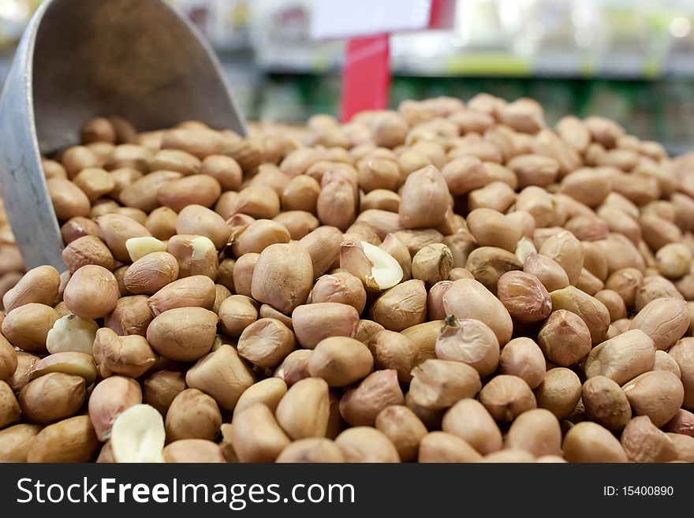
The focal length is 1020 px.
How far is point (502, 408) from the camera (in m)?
0.19
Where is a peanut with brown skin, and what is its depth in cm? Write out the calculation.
Position in the image: (221, 376)
Edges: (190, 368), (252, 384)
Apparent size = sqrt((252 - 190)^2 + (384 - 368)^2) = 64 px
True size ≈ 1.3 cm
Depth = focal length * true size / apparent size = 1020 * 1.3 / 64 = 20.7 cm
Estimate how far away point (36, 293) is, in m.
0.23
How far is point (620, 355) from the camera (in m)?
0.21
